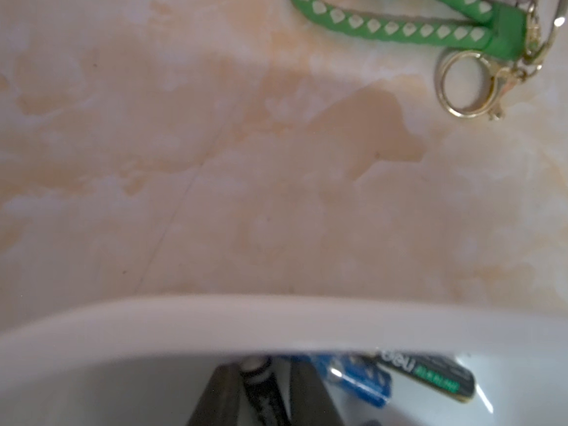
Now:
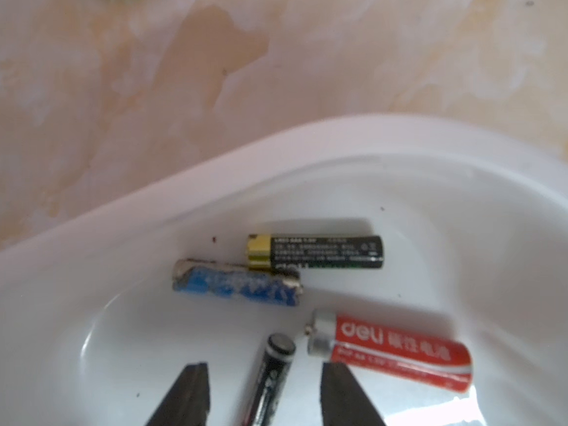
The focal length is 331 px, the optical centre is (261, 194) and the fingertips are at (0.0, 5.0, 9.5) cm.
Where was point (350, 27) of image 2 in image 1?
[490, 182]
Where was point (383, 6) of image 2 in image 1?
[518, 181]
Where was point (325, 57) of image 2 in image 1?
[463, 194]
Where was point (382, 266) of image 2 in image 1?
[464, 401]
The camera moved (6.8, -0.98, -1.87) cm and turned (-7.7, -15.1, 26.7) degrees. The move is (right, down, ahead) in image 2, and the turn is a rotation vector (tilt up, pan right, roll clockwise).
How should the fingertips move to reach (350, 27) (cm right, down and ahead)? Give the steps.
Match in image 1: (490, 182)
Lens distortion: small
Without the rotation = (490, 182) rotated by (7.7, 15.1, -26.7) degrees = (608, -30)
Parallax in x = 608 − 350 = 258 px
Pixels from centre = 608 − 261 = 347 px
Depth = (focal length × move right − pixels from centre × move ahead) ÷ parallax = (331 × 6.8 − 347 × (-1.87)) ÷ 258 = (2250.8 − (-648.89)) ÷ 258 = 2899.69 ÷ 258 = 11.2 cm
Right of the camera ≈ 3.0 cm
Down from the camera ≈ -5.3 cm
From the fingertips = (right, down, depth) − fingertips = (3.0, -5.3, 11.2) − (0.0, 5.0, 9.5) = (3.0, -10.3, 1.7) cm
Between the fingers? no
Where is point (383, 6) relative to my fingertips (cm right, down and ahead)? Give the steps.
Match in image 1: (518, 181)
Lens distortion: small
Without the rotation = (518, 181) rotated by (7.7, 15.1, -26.7) degrees = (652, -54)
Parallax in x = 652 − 383 = 269 px
Pixels from centre = 652 − 261 = 391 px
Depth = (focal length × move right − pixels from centre × move ahead) ÷ parallax = (331 × 6.8 − 391 × (-1.87)) ÷ 269 = (2250.8 − (-731.17)) ÷ 269 = 2981.97 ÷ 269 = 11.1 cm
Right of the camera ≈ 4.1 cm
Down from the camera ≈ -5.9 cm
From the fingertips = (right, down, depth) − fingertips = (4.1, -5.9, 11.1) − (0.0, 5.0, 9.5) = (4.1, -10.9, 1.6) cm
Between the fingers? no
